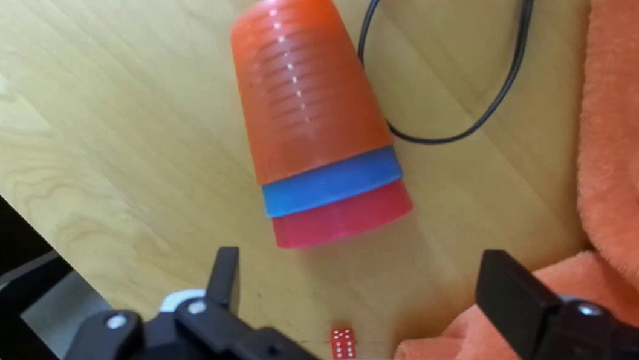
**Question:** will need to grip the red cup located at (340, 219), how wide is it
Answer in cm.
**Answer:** 1.7 cm

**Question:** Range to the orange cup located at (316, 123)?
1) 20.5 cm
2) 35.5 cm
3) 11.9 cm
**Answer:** 1

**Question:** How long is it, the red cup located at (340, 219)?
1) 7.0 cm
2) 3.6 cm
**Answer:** 1

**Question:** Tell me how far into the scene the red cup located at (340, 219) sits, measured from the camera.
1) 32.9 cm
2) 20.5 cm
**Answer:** 2

